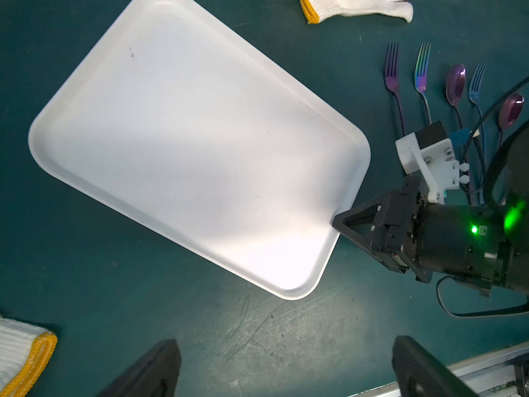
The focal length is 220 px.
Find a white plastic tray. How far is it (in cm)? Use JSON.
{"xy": [177, 127], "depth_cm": 23.6}
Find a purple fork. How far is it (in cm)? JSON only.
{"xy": [390, 76], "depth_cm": 31.7}
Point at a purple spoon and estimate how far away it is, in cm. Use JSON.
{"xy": [454, 87], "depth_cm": 33.8}
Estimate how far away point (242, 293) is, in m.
0.244
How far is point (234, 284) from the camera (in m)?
0.242
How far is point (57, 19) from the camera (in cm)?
21.3
